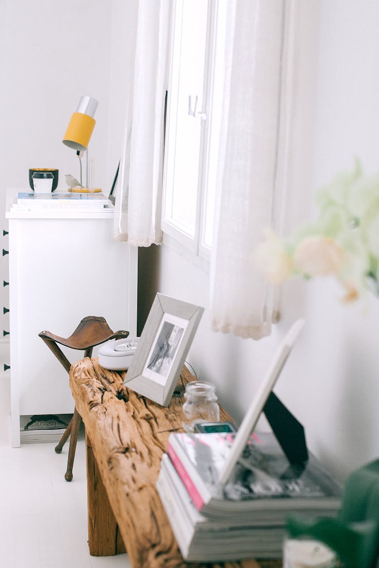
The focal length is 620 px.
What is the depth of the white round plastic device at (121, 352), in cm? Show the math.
Opposite edges: (97, 350), (135, 350)
Physical size ≈ 11.2 cm
Size in the image = 135 − 97 = 38 px
Distance from the camera = focal length × physical size ÷ size in the image = 620 × 11.2 ÷ 38 = 182.7 cm
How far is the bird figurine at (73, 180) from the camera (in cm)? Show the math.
Opposite edges: (67, 174), (76, 188)
Physical size ≈ 8.5 cm
Size in the image = √((76 − 67)² + (188 − 174)²) = 17 px
Distance from the camera = focal length × physical size ÷ size in the image = 620 × 8.5 ÷ 17 = 310.0 cm
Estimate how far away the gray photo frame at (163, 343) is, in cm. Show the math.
Opposite edges: (181, 300), (145, 397)
Physical size ≈ 27.4 cm
Size in the image = √((181 − 145)² + (397 − 300)²) = 103 px
Distance from the camera = focal length × physical size ÷ size in the image = 620 × 27.4 ÷ 103 = 164.9 cm
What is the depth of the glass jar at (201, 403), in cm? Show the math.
Opposite edges: (193, 381), (193, 431)
Physical size ≈ 11.6 cm
Size in the image = 431 − 381 = 50 px
Distance from the camera = focal length × physical size ÷ size in the image = 620 × 11.6 ÷ 50 = 143.8 cm
